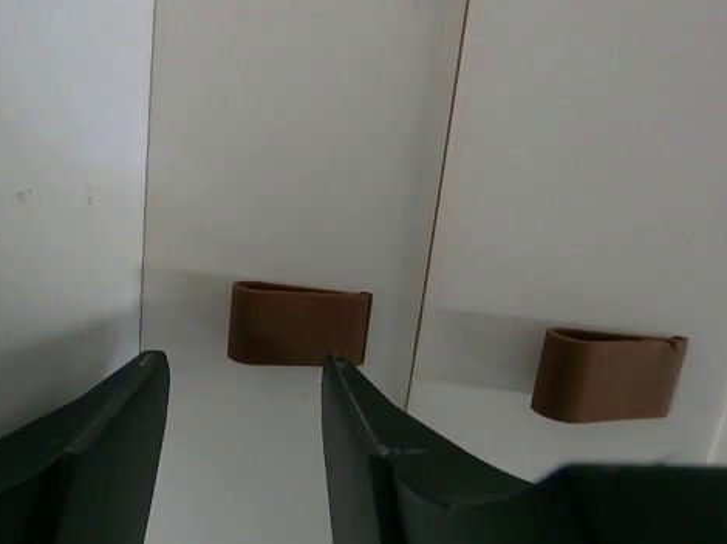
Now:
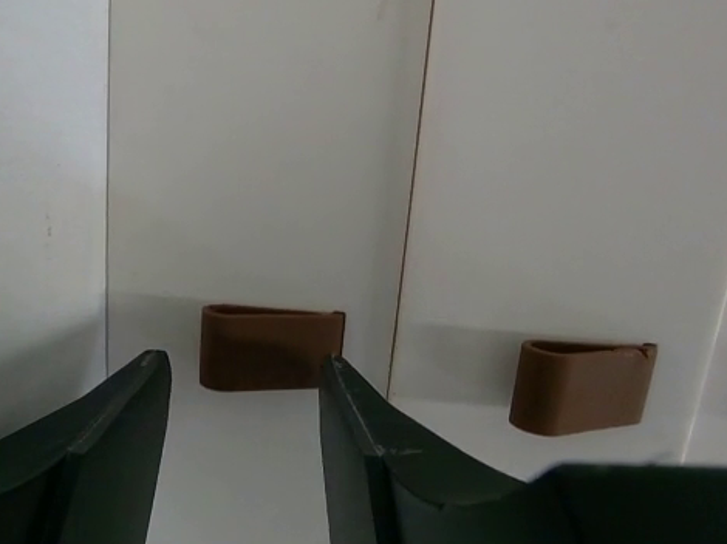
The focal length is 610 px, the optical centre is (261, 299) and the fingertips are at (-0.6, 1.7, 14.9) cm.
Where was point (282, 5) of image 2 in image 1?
out of view
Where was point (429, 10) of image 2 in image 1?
[464, 1]
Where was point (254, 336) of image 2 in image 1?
[282, 312]
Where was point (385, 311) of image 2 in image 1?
[411, 296]
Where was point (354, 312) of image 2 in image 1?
[381, 294]
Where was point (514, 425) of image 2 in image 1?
[536, 411]
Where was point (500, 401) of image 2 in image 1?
[522, 386]
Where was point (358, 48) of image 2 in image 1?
[392, 38]
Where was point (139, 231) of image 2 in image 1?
[174, 207]
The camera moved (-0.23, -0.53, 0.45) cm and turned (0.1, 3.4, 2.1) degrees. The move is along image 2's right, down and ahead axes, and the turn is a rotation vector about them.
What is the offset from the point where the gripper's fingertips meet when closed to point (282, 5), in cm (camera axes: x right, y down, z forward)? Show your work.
In image 1: out of view, so can't triangulate
Depth by eye ≈ 14.2 cm
Right of the camera = (x - centre x) * depth / focal length = (282 - 261) * 14.2 / 610 = 0.5 cm
Down from the camera = (y - centre y) * depth / focal length = (5 - 299) * 14.2 / 610 = -6.8 cm
Offset = (right, down, depth) - fingertips = (0.5, -6.8, 14.2) - (-0.6, 1.7, 14.9) = (1.1, -8.5, -0.7) cm
Between the fingers? no
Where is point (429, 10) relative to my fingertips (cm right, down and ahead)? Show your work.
In image 1: (464, 1)
Lens distortion: small
Without the rotation = (464, 1) rotated by (-0.1, -3.4, -2.1) degrees = (414, 1)
Shift in x = 414 - 429 = -15 px
Pixels from centre = 414 - 261 = 153 px
Depth = (focal length * move right - pixels from centre * move ahead) / shift = (610 * (-0.23) - 153 * 0.45) / (-15) = (-140.3 - 68.85) / (-15) = -209.15 / (-15) = 13.9 cm
Right of the camera = (x - centre x) * depth / focal length = (429 - 261) * 13.9 / 610 = 3.8 cm
Down from the camera = (y - centre y) * depth / focal length = (10 - 299) * 13.9 / 610 = -6.6 cm
Offset = (right, down, depth) - fingertips = (3.8, -6.6, 13.9) - (-0.6, 1.7, 14.9) = (4.4, -8.3, -1.0) cm
Between the fingers? no
